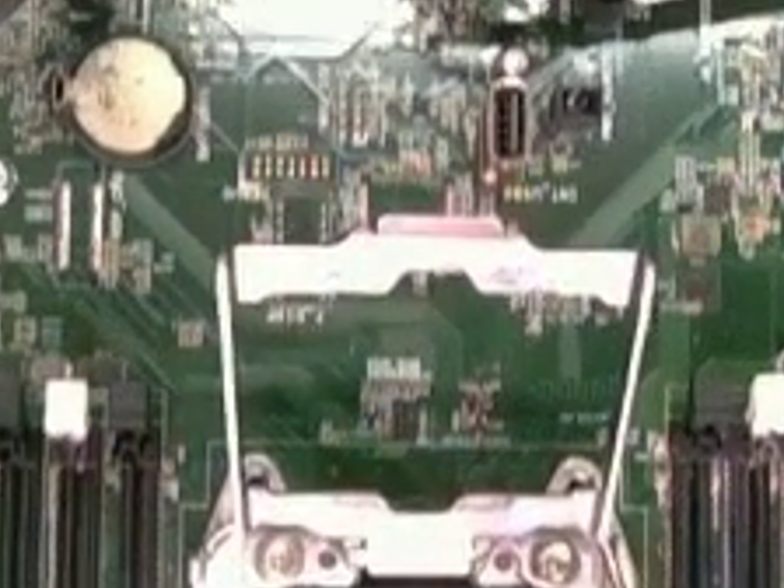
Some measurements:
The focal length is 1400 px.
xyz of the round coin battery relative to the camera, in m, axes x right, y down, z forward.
-0.042, -0.038, 0.238
